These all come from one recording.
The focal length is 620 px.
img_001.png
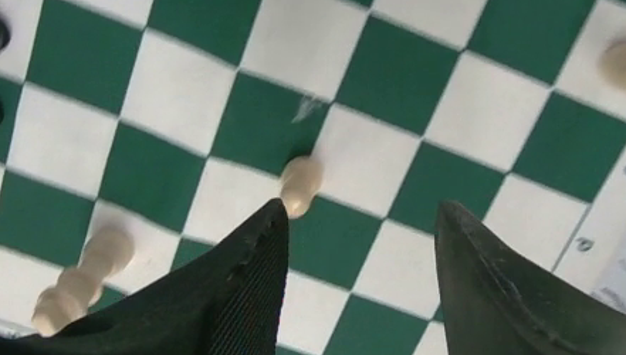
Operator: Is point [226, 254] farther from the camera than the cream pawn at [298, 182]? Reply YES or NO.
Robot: NO
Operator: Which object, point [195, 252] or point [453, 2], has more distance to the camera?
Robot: point [195, 252]
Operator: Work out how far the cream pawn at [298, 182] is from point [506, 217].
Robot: 8.5cm
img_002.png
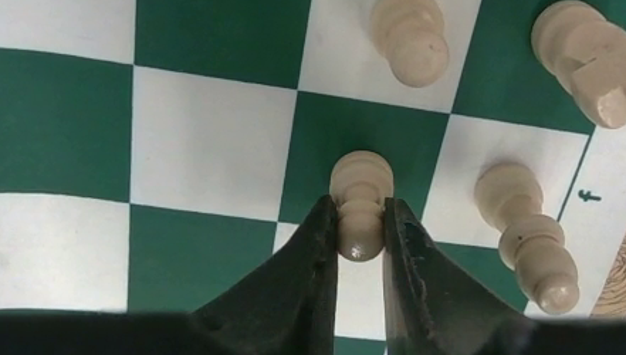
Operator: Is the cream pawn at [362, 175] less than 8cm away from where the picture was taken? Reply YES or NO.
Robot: NO
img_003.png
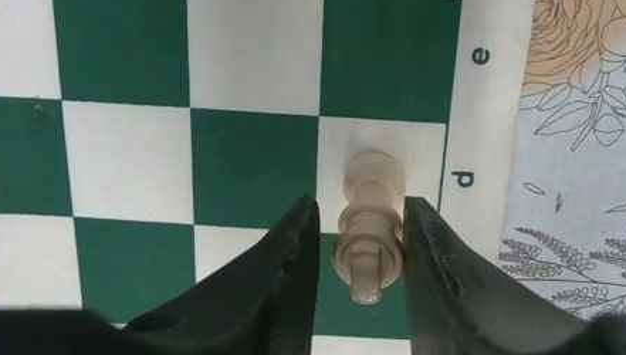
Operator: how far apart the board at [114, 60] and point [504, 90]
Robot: 10.9cm
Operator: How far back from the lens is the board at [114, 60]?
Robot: 17.4cm
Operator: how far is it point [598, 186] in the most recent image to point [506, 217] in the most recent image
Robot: 2.9cm
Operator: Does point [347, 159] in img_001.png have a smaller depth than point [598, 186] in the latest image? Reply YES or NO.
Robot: NO
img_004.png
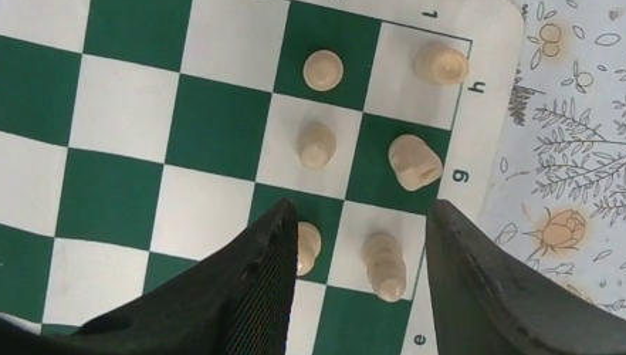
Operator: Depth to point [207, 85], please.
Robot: 24.4cm
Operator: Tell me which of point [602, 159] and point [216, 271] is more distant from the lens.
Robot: point [602, 159]
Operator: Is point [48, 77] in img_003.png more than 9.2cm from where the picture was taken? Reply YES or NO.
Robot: YES
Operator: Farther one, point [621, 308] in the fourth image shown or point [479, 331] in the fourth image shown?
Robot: point [621, 308] in the fourth image shown
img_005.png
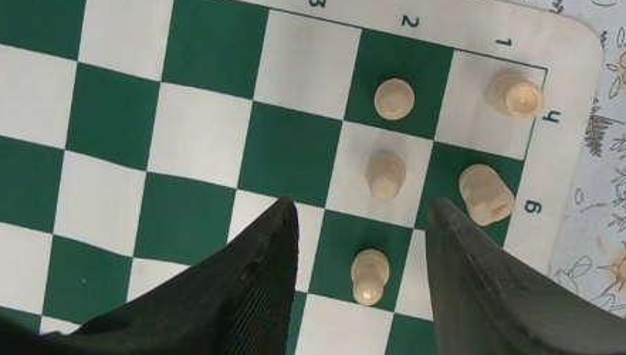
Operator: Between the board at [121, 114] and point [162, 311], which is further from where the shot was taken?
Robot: the board at [121, 114]
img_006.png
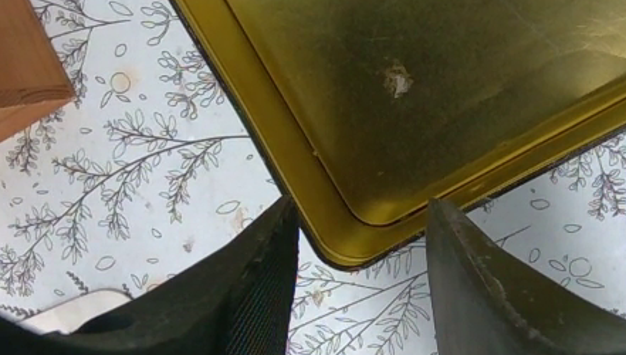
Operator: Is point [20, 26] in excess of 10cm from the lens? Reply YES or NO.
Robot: YES
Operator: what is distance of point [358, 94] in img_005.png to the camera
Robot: 24.1cm
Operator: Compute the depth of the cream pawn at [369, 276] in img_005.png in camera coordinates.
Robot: 24.0cm
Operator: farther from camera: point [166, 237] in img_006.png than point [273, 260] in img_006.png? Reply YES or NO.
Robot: YES
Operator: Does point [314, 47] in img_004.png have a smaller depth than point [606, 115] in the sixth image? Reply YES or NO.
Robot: NO
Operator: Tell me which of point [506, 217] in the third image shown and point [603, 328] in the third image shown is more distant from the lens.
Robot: point [506, 217] in the third image shown
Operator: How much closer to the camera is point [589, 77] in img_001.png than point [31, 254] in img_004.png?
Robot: 4.2cm
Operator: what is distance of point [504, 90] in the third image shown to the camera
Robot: 16.8cm
